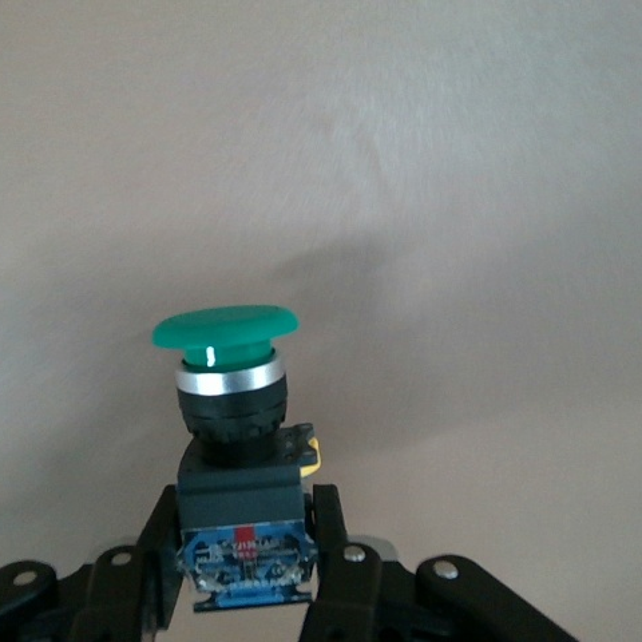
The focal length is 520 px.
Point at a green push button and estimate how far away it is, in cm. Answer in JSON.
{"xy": [222, 337], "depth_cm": 13.4}
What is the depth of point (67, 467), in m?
0.202
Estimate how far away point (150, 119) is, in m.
0.179
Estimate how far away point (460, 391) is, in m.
0.198
